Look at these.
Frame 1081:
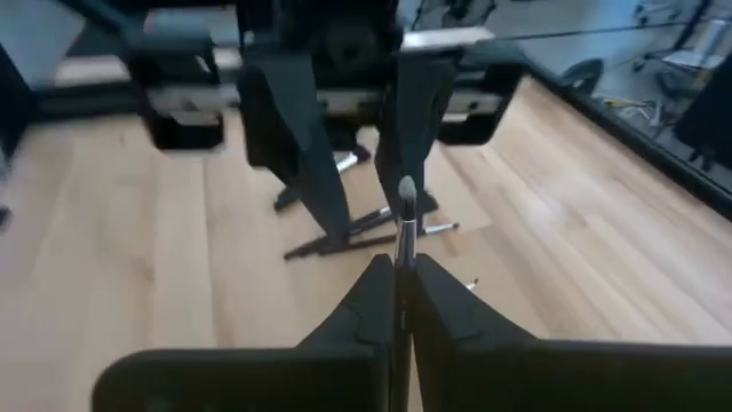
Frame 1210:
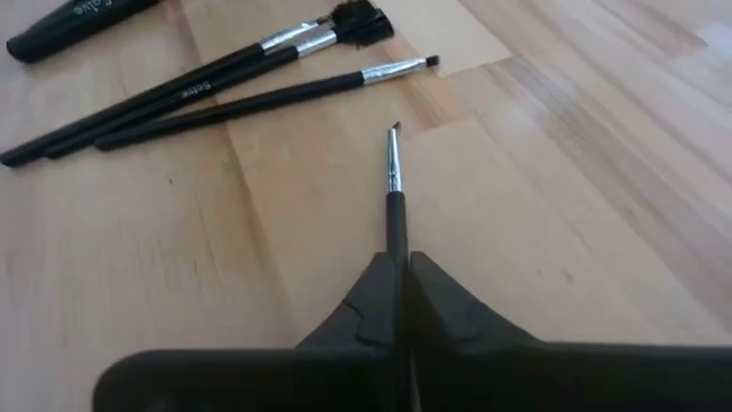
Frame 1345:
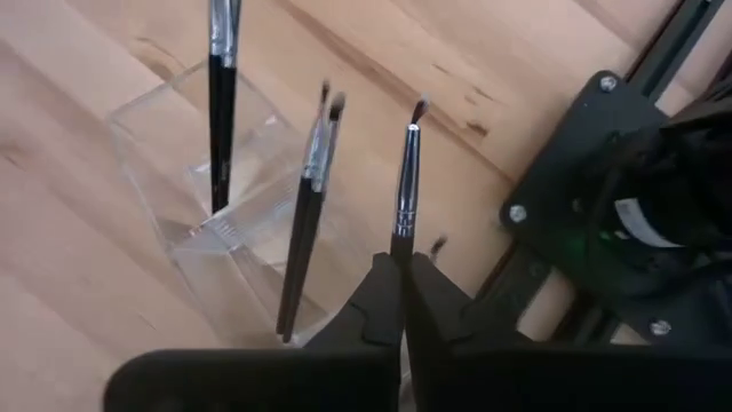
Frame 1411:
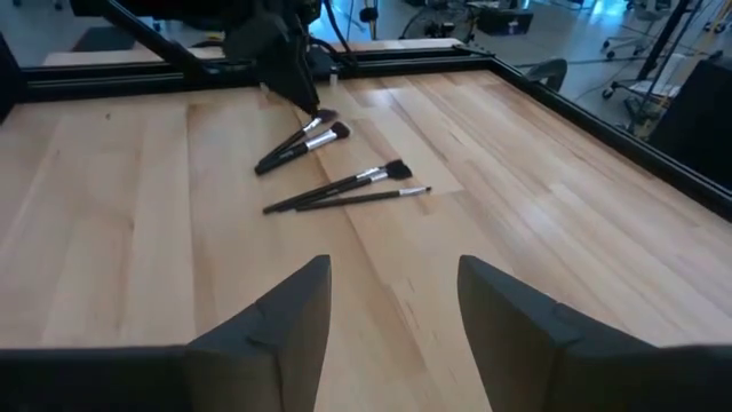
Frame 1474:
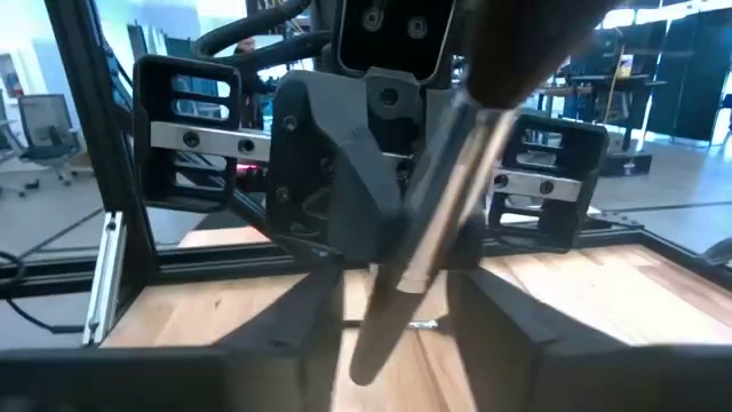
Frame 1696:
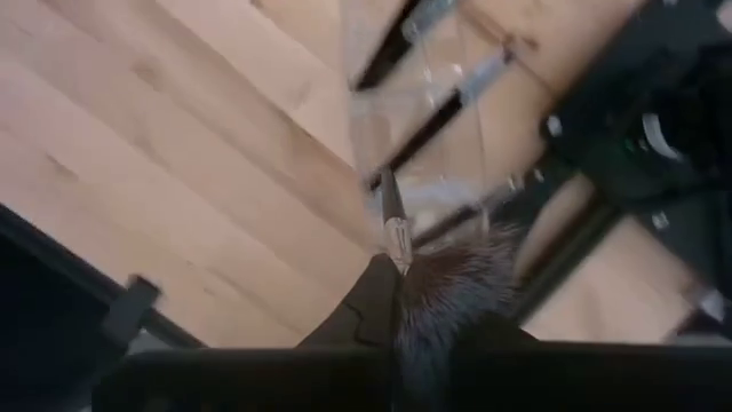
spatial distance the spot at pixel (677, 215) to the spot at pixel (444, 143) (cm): 17.7
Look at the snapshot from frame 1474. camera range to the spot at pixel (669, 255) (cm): 51.3
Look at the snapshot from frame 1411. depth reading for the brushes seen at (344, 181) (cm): 38.9
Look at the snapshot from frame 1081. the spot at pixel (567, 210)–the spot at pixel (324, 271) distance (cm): 26.8
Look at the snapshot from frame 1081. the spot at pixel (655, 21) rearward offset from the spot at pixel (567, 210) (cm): 304.6
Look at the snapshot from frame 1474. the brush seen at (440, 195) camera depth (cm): 7.2
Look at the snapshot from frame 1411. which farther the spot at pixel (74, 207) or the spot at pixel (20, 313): spot at pixel (74, 207)
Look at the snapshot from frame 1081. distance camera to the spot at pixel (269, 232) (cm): 35.1
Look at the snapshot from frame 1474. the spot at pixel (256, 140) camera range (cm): 13.9
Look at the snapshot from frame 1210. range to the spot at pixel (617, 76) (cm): 11.6
